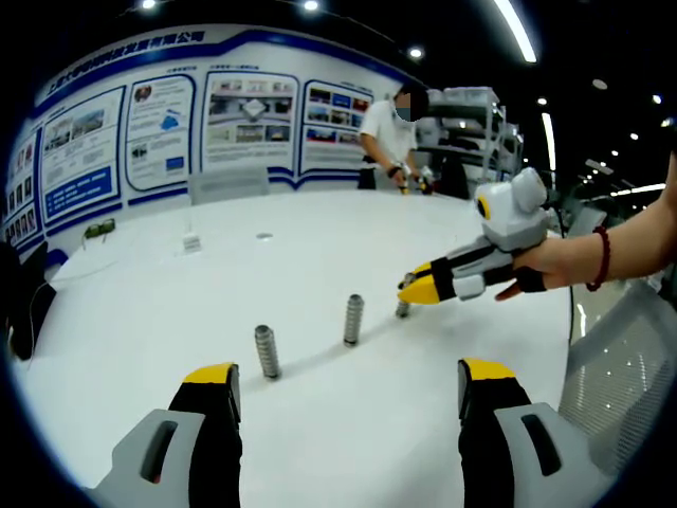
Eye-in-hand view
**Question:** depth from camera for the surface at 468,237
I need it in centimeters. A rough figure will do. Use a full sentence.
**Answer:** The camera sees the surface at 468,237 at a depth of 62 cm.

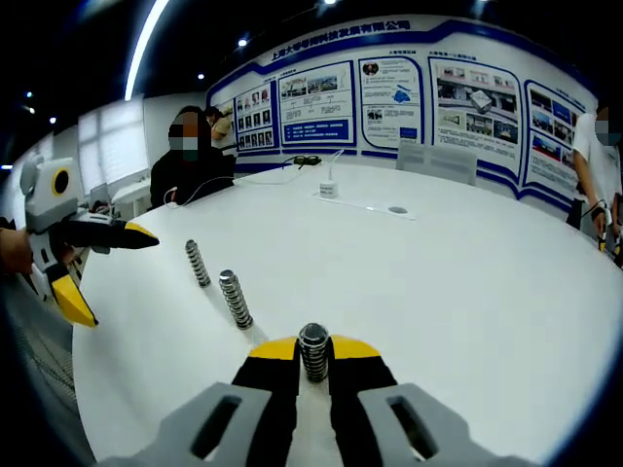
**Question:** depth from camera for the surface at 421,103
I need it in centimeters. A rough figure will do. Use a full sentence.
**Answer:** The camera sees the surface at 421,103 at a depth of 146 cm.

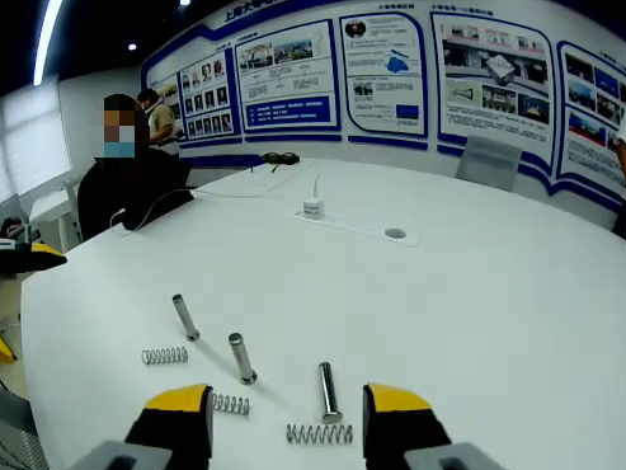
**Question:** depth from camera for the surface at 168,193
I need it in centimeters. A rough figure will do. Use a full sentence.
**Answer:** The camera sees the surface at 168,193 at a depth of 68 cm.

